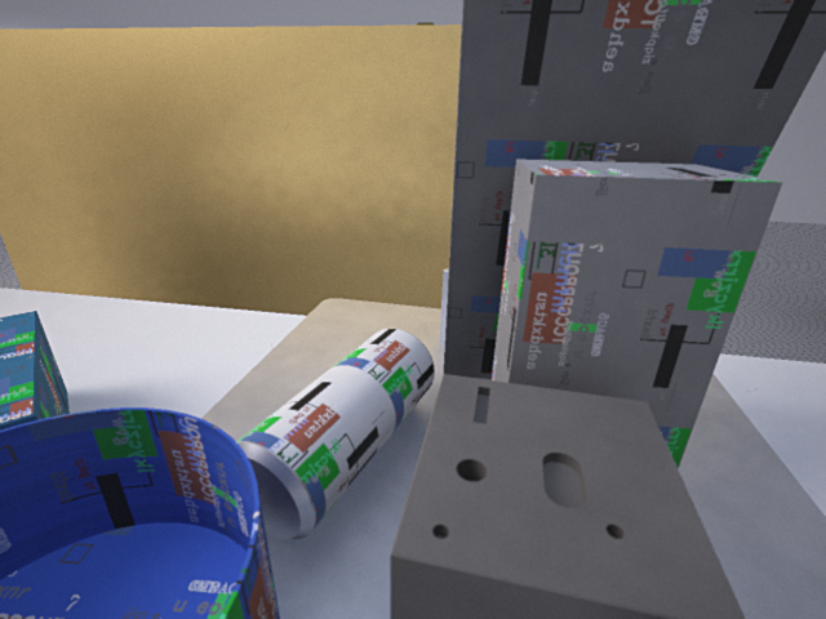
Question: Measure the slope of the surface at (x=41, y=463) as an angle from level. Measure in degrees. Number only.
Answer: 90

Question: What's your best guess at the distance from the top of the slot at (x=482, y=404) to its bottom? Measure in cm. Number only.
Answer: 0.4

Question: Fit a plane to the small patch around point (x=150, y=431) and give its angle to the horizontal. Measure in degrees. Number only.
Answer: 90

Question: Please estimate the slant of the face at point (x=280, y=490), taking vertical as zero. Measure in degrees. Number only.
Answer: 1

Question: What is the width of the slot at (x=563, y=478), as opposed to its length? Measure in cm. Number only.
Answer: 1.3

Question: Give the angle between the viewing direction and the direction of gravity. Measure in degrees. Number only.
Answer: 66

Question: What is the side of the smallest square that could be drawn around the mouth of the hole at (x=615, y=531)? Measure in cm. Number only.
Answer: 0.5

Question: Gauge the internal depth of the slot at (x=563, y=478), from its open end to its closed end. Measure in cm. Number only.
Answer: 0.4

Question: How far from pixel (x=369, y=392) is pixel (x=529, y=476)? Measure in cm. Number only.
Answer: 11.0

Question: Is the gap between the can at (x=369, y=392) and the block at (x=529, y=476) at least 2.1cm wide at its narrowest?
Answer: yes

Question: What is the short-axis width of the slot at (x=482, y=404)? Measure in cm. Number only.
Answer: 0.5

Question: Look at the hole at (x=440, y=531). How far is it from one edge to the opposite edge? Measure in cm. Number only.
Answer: 0.5

